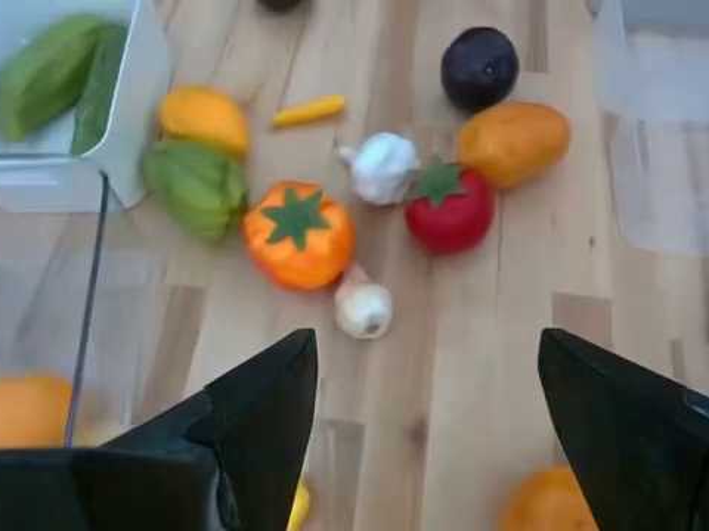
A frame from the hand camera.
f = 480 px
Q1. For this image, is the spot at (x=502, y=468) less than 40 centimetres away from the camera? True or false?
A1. True

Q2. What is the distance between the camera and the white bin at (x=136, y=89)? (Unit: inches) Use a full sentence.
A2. The estimated depth of the white bin at (x=136, y=89) from the camera is 15.1 inches.

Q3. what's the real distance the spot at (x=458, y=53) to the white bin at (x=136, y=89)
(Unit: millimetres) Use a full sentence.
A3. Measured in 3D, the distance from the spot at (x=458, y=53) to the white bin at (x=136, y=89) is 262 millimetres.

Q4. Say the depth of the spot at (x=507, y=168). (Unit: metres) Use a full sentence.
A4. From the lens, the spot at (x=507, y=168) is about 0.367 metres away.

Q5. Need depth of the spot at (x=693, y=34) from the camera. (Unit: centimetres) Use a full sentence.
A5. In camera coordinates, the spot at (x=693, y=34) has a depth of 46.7 centimetres.

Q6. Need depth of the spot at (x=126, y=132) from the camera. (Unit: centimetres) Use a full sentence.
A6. In camera coordinates, the spot at (x=126, y=132) has a depth of 36.6 centimetres.

